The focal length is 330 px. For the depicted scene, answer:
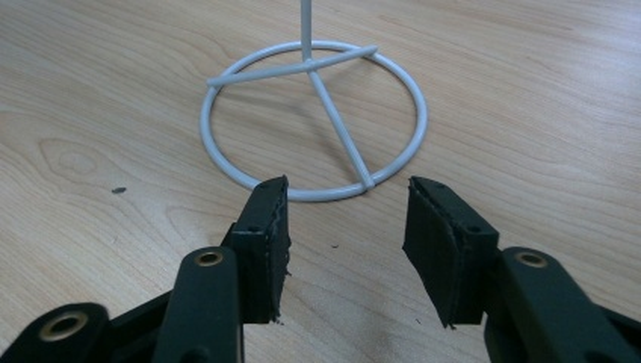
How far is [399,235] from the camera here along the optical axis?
15.3 cm

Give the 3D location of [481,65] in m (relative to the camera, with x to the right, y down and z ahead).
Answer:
(0.113, -0.081, 0.229)

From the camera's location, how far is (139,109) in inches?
8.03

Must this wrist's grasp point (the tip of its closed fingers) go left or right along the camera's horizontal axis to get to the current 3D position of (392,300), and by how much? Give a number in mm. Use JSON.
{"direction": "right", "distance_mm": 21}

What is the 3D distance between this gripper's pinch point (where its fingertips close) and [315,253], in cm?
4.6

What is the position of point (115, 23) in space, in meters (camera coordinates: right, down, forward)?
(-0.165, -0.127, 0.264)

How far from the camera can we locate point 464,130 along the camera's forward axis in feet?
0.631

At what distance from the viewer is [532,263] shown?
6.6cm

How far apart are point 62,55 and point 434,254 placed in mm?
289

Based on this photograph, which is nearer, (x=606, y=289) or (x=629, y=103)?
(x=606, y=289)

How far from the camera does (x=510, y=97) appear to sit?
8.26 inches

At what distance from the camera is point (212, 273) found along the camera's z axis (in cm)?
6.3

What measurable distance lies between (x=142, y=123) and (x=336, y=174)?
122 millimetres

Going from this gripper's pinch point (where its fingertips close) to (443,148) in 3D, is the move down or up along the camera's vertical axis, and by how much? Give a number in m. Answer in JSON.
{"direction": "up", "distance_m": 0.025}

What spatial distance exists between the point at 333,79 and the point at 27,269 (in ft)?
0.626

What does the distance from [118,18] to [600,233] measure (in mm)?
356

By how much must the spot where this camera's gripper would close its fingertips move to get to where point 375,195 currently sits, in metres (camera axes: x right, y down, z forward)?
(0.019, 0.001, 0.054)

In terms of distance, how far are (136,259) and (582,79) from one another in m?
0.290

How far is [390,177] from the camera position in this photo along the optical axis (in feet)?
0.567

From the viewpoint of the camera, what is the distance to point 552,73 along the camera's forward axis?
224 millimetres

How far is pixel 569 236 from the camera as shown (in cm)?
15.3

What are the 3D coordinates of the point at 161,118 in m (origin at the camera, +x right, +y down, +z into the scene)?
(-0.097, -0.038, 0.199)

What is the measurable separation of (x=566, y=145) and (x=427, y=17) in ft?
0.490

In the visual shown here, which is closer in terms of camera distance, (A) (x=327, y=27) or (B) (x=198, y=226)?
(B) (x=198, y=226)

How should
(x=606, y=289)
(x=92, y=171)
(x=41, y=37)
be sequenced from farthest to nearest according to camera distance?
(x=41, y=37) > (x=92, y=171) > (x=606, y=289)

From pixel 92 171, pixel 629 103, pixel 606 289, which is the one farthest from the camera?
pixel 629 103

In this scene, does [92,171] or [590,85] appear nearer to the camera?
[92,171]
